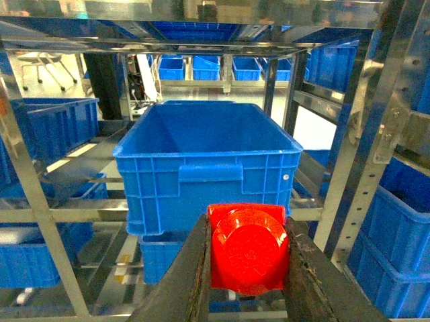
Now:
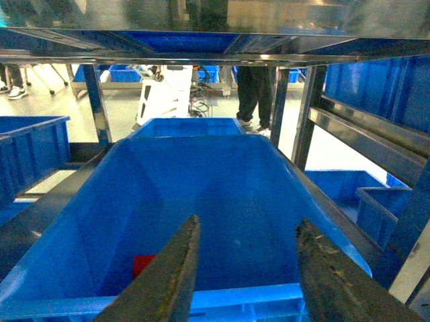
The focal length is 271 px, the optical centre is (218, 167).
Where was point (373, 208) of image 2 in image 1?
hidden
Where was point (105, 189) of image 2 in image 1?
[146, 130]
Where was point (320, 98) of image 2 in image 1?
[303, 83]
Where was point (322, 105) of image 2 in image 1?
[304, 89]
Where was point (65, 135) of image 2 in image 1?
[95, 114]
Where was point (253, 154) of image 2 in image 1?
[247, 118]
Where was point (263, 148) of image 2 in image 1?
[254, 112]
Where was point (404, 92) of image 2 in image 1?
hidden
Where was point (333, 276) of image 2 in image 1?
on the gripper
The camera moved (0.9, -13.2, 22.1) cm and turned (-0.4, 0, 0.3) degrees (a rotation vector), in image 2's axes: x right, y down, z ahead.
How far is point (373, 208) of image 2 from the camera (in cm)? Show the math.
Same point in image 1: hidden, so can't triangulate
Depth by eye ~ 73.6 cm
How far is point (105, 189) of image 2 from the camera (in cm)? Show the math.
Same point in image 1: (146, 130)
Lens distortion: small
With the camera's turn undone = (146, 130) rotated by (0.4, 0, -0.3) degrees = (146, 128)
Disparity in y = 128 - 189 = -61 px
Pixels from centre = 128 - 167 = -39 px
Depth = (focal length * move down - pixels from centre * move ahead) / disparity = (271 * (-13.2) - (-39) * 22.1) / (-61) = (-3577.2 - (-861.9)) / (-61) = -2715.3 / (-61) = 44.5 cm
